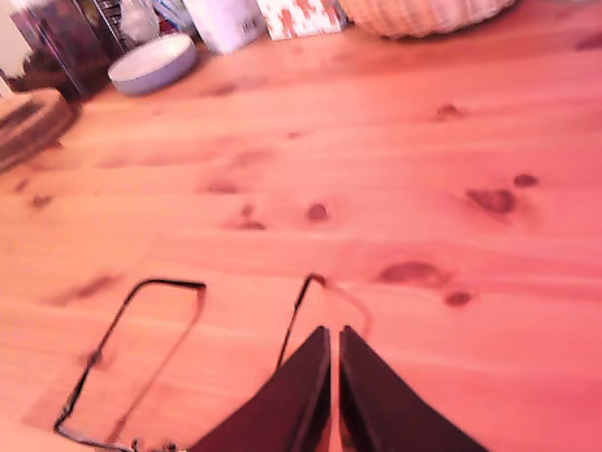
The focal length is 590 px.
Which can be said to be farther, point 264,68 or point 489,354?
point 264,68

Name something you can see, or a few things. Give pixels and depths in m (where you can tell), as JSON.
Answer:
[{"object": "table", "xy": [551, 296], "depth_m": 0.309}, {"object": "glasses", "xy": [105, 339]}]

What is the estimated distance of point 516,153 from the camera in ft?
1.360

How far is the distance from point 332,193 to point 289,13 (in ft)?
1.257

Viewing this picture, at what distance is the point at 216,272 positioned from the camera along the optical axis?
43.4 centimetres

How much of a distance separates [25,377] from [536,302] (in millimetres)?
343

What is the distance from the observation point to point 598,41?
49.3cm

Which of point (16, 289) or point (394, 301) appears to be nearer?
point (394, 301)

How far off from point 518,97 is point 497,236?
168 millimetres

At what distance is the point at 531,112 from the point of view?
0.447 meters

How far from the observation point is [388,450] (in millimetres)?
81

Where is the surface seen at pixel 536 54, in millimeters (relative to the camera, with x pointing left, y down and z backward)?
(-208, -152, -514)

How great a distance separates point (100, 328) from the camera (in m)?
0.433

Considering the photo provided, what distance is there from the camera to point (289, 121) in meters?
0.588

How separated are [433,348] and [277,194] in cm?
22.0

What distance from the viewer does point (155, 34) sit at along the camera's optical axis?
905 millimetres

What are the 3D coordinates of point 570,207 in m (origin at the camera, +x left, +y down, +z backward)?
(-0.164, -0.011, -0.354)

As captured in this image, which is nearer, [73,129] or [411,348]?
[411,348]
